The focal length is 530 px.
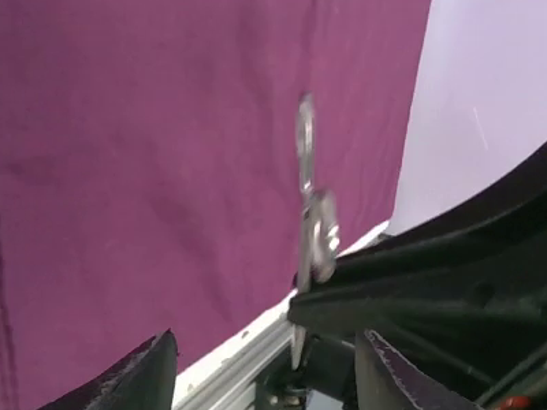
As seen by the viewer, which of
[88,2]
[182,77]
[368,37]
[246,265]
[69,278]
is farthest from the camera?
[368,37]

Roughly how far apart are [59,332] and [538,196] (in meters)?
0.245

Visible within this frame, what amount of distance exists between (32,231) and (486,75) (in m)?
0.616

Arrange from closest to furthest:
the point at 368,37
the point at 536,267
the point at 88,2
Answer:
the point at 536,267
the point at 88,2
the point at 368,37

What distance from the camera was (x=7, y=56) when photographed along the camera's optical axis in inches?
8.92

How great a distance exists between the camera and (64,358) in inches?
11.58

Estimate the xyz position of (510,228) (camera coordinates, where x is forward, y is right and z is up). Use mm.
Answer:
(168, 77, -8)

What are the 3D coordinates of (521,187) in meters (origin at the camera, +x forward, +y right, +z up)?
(0.166, 0.079, 0.005)

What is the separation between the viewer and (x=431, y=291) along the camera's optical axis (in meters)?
0.173

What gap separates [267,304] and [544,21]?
1.585 ft

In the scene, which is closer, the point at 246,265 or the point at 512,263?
the point at 512,263

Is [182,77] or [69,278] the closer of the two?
[69,278]

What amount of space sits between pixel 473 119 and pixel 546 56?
0.374 feet

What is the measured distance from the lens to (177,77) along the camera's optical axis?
0.316 metres

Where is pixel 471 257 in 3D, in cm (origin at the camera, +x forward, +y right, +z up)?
(17.8, 6.7, -1.8)

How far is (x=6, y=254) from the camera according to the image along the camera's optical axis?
24.8 centimetres

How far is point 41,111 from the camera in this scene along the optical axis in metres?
0.246

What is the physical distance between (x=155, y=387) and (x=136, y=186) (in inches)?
8.00

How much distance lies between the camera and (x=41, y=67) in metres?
0.241

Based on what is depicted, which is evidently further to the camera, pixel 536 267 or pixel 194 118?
pixel 194 118

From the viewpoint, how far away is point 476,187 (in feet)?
2.427

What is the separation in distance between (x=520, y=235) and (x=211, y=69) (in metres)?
0.231

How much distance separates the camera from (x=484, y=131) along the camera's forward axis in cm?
71.5
